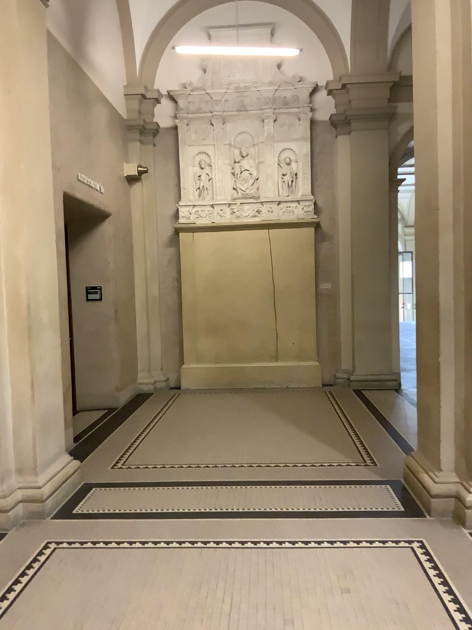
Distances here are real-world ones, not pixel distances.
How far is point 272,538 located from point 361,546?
1.80 feet

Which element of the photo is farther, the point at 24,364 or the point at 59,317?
the point at 59,317

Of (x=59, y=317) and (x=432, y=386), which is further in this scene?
(x=59, y=317)

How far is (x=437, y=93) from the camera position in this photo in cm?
357

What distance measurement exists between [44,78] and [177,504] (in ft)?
11.4

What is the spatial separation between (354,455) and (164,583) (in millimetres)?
2418

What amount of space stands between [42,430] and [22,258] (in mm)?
1332

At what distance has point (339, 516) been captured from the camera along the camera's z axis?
3646 millimetres

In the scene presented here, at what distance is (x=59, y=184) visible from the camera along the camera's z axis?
4.29 metres

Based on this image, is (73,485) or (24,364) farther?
(73,485)

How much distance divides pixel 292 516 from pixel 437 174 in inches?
101

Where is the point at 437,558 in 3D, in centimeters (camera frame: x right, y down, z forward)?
(118, 146, 306)

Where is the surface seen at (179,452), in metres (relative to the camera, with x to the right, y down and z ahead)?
(-0.53, 1.38, 5.00)

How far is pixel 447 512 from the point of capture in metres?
3.56

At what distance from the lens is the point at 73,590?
2.83 m

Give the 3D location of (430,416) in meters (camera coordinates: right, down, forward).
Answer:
(1.41, 0.78, 3.78)

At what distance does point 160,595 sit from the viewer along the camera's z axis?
278cm

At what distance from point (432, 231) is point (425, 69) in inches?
45.1

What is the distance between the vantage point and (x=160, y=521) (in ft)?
12.0

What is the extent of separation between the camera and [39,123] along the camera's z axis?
4.03m

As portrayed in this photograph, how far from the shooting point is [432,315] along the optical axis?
147 inches
